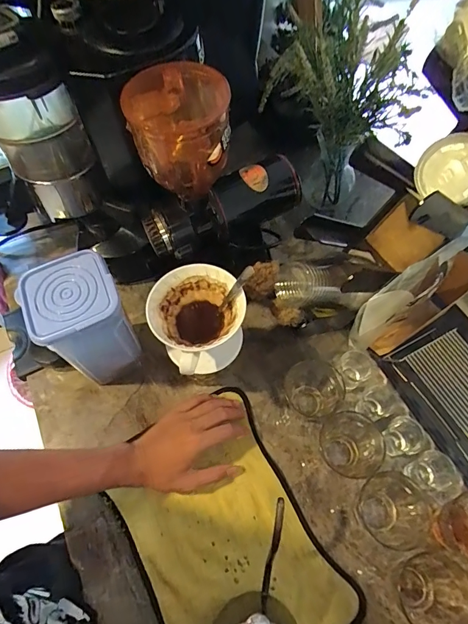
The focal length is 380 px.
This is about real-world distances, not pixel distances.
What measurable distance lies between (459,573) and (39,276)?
0.609 meters

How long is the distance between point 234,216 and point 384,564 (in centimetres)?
48.0

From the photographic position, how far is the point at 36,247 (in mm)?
737

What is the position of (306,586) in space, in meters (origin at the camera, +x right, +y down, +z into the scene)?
(0.087, 0.330, 0.456)

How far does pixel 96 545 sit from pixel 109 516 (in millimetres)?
38

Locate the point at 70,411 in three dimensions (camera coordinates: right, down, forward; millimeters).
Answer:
(-245, 149, 569)

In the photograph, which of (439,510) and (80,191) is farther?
(80,191)

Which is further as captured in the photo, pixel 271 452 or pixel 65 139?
pixel 271 452

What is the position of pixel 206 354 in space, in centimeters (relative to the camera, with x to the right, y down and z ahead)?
(-3.6, 5.5, 49.6)

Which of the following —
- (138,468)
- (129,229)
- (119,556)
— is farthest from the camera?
(129,229)

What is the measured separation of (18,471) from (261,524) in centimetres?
29.7

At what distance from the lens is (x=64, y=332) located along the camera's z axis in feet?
1.377

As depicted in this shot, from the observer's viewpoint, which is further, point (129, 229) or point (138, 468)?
point (129, 229)

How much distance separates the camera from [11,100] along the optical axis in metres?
0.382

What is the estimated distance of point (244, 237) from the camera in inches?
21.32

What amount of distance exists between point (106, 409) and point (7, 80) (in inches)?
16.71

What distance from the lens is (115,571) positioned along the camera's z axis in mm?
470

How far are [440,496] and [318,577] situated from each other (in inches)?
7.24

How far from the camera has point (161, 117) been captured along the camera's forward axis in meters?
0.422

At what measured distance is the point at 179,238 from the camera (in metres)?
0.506

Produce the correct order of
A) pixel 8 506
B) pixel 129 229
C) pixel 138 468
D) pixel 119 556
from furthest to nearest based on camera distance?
pixel 129 229 → pixel 119 556 → pixel 138 468 → pixel 8 506

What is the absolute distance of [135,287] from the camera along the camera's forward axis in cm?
66.8

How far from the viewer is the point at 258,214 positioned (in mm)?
527
